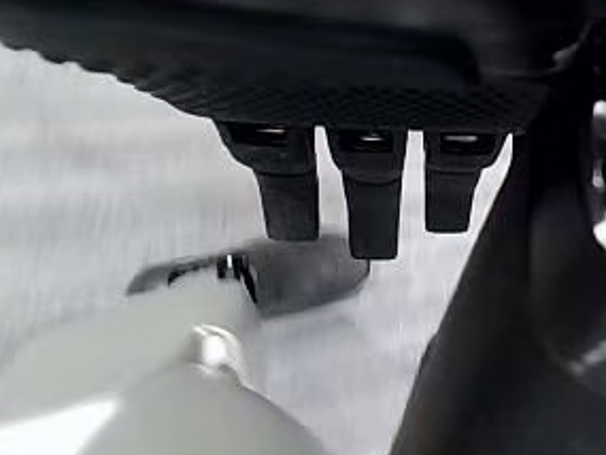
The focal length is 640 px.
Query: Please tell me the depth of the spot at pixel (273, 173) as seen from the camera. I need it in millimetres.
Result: 143 millimetres
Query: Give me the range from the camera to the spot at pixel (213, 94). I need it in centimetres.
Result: 9.5 centimetres
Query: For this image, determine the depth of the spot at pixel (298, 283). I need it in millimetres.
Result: 576 millimetres
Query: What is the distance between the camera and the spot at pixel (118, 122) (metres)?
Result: 0.639 metres
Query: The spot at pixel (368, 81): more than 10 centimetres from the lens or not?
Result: no
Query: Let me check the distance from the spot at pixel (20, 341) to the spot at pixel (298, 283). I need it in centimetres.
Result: 23.3 centimetres
